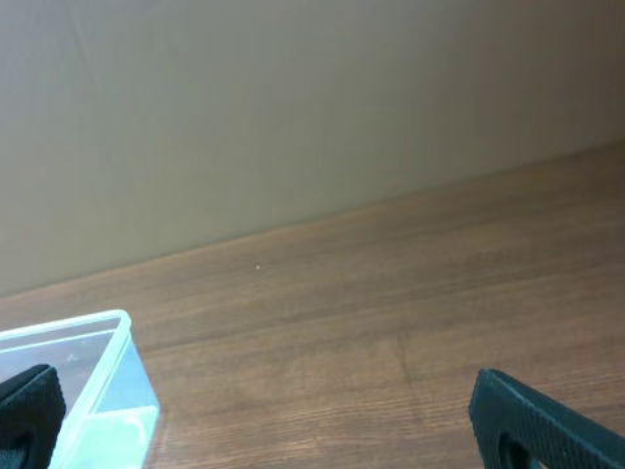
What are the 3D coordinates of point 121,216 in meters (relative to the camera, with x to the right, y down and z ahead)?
(-0.290, -0.027, 0.615)

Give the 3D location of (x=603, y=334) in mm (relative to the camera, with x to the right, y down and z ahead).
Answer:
(215, 74, 336)

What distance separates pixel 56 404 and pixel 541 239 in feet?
1.570

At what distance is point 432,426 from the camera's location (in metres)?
0.292

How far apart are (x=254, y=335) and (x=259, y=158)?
27.3 centimetres

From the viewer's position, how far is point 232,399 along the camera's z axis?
1.142ft

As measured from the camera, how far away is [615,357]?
12.41 inches

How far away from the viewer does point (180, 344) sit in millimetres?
431

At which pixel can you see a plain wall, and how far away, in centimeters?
(245,117), 56.7 centimeters

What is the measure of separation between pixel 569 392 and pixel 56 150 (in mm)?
635

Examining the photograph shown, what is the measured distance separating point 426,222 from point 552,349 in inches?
9.72

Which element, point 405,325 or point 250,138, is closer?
point 405,325

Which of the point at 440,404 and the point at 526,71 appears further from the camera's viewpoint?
the point at 526,71

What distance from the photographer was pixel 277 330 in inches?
16.48

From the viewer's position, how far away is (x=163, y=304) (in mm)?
509

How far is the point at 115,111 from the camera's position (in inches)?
21.51

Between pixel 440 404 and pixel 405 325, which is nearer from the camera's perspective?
pixel 440 404

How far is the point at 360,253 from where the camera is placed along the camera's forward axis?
51.9 centimetres
